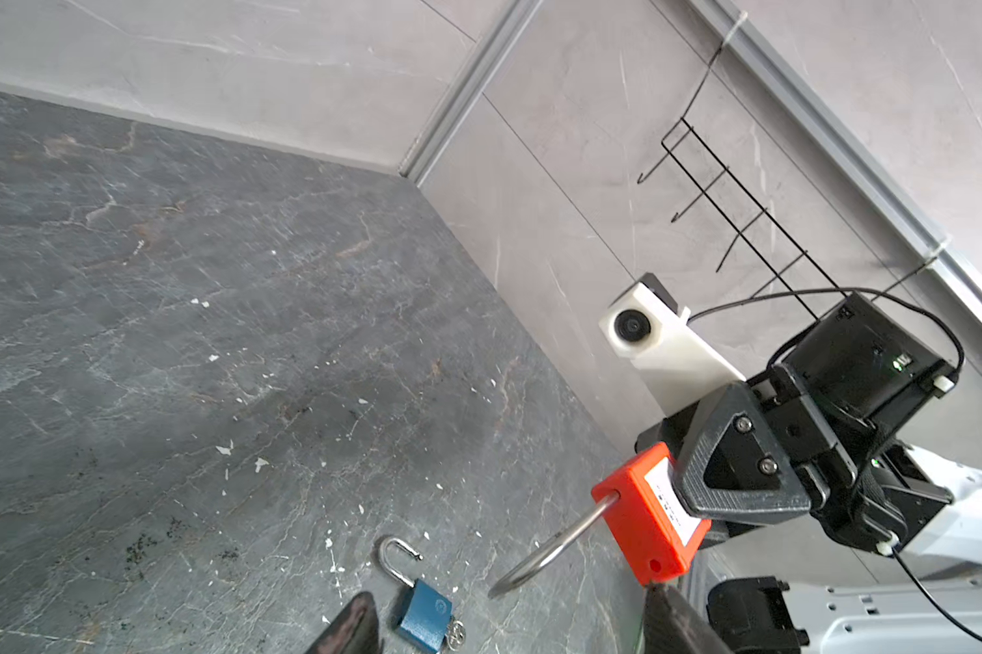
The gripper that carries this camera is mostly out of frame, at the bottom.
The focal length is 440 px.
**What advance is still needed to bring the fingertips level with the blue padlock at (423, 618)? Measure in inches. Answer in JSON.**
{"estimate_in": 5.8}

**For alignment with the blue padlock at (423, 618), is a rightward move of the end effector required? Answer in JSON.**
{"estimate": false}

